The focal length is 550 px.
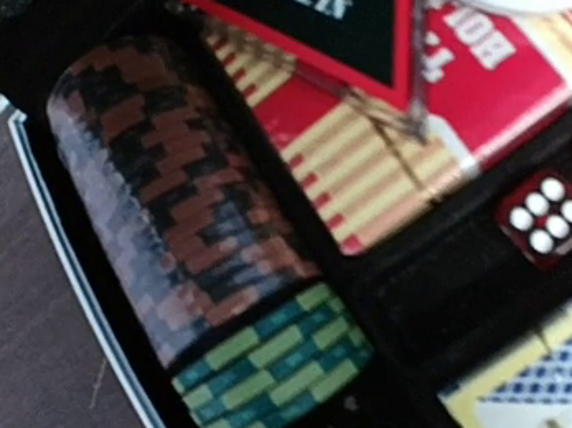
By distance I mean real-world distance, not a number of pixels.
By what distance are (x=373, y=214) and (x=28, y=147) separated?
93 millimetres

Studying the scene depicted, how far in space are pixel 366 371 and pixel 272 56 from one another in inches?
2.74

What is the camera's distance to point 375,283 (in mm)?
117

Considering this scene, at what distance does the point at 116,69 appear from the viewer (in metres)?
0.116

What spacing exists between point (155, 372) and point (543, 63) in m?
0.103

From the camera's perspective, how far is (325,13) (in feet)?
0.344

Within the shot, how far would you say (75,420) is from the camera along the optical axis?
16.5 cm

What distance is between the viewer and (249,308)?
3.90 inches

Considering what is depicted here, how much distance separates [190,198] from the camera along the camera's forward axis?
106 mm

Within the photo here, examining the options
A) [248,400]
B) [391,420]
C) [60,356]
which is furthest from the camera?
[60,356]

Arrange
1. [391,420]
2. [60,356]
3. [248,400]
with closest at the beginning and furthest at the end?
[248,400] < [391,420] < [60,356]

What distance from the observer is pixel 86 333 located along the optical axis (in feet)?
0.543

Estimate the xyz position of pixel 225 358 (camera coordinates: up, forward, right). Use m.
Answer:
(-0.026, 0.097, -0.011)

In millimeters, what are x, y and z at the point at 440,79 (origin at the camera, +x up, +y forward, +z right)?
(27, 104, 30)

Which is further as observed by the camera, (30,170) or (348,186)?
(30,170)

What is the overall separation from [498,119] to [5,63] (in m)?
0.121

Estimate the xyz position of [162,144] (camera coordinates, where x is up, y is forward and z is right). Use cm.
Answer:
(1.4, 11.0, -2.5)

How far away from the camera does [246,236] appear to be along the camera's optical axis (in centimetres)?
10.5

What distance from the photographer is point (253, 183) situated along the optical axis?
114mm

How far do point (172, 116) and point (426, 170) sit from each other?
53 millimetres

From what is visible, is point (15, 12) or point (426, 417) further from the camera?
point (15, 12)

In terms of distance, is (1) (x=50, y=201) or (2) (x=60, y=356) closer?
(1) (x=50, y=201)

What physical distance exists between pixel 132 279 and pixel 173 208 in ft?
0.055
